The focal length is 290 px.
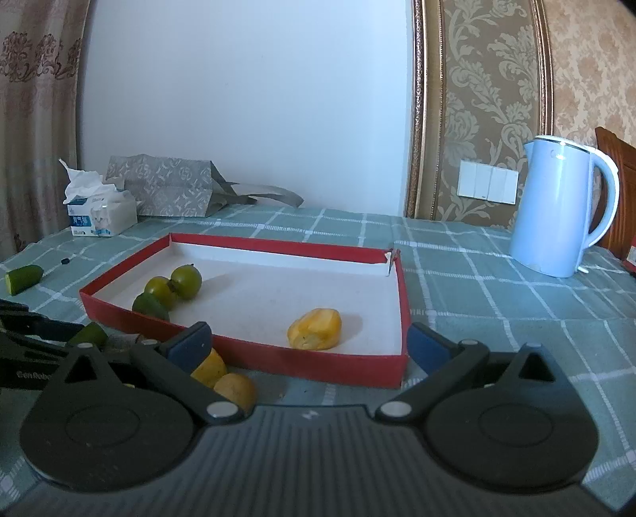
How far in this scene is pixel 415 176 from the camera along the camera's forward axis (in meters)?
0.677

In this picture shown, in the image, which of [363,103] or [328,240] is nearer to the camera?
[328,240]

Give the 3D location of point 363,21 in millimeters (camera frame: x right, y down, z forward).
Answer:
(153, -648, 637)

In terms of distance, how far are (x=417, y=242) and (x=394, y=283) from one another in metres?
0.194

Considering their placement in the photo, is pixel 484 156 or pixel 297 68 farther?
pixel 297 68

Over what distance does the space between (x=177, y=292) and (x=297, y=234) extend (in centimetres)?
26.9

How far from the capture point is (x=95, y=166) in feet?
3.139

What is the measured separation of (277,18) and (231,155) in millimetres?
457

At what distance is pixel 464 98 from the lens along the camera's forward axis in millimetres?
590

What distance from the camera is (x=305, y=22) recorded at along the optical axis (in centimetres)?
66.6

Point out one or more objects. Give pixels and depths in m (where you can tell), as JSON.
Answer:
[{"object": "curtain", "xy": [36, 119]}, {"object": "checked-cloth counter", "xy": [477, 286], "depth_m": 0.355}, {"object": "kettle", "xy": [557, 207], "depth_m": 0.366}, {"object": "tissue pack", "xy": [99, 211], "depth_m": 0.461}]

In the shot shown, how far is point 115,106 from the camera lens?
85.4 cm

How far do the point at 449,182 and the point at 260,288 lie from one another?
0.571 metres

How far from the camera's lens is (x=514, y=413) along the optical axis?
46mm

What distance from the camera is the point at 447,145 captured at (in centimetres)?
64.2

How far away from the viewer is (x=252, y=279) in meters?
0.356

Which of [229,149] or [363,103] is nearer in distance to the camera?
[363,103]

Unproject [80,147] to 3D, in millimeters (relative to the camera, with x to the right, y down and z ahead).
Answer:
(-990, -452, 939)
